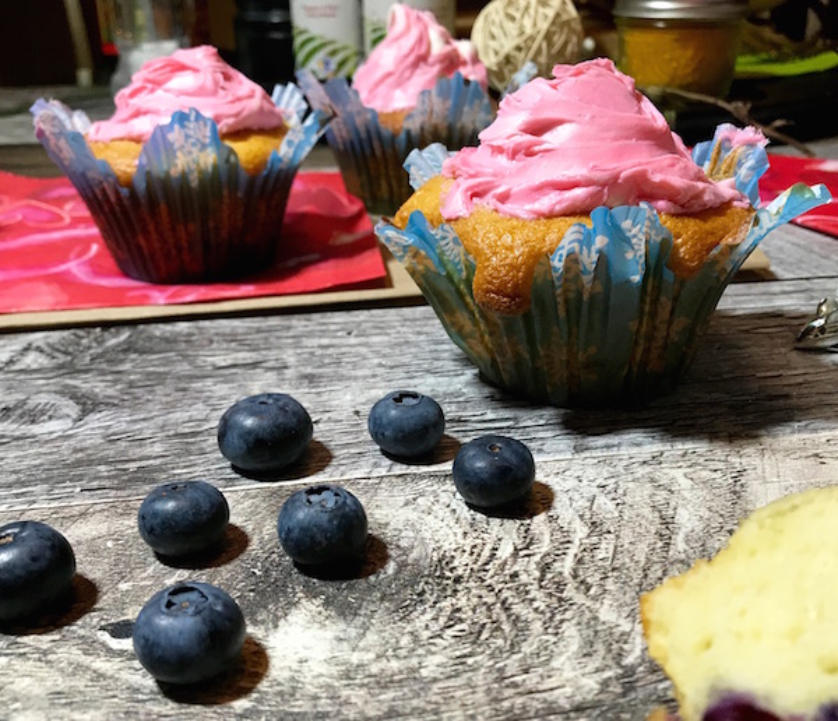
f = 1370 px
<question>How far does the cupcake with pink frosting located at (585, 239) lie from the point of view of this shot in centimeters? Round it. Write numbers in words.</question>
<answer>Twenty-four centimetres</answer>
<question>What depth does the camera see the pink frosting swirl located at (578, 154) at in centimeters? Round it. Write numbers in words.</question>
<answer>Twenty-five centimetres</answer>
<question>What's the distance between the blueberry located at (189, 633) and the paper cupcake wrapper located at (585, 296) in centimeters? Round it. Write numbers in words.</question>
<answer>Ten centimetres</answer>
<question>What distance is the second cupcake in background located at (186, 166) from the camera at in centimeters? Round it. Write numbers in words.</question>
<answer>Thirty-two centimetres</answer>
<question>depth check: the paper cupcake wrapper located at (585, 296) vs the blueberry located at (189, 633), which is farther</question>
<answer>The paper cupcake wrapper</answer>
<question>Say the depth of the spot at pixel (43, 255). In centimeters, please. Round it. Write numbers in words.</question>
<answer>Thirty-five centimetres</answer>
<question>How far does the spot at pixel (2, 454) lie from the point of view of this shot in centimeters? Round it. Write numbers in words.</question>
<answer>Twenty-six centimetres</answer>
